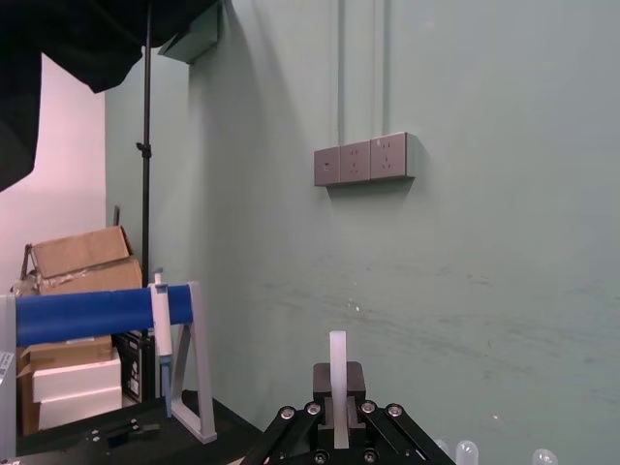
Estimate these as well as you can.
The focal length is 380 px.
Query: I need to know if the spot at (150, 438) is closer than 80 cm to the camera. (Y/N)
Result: Y.
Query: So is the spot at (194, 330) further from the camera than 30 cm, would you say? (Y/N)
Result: Y.
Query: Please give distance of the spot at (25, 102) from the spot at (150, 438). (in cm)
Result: They're about 113.5 cm apart.
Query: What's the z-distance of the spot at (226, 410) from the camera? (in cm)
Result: The camera is 78.3 cm from the spot at (226, 410).
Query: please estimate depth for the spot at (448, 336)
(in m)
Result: Around 0.721 m.
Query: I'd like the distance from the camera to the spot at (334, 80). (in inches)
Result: I'd say 36.3 in.
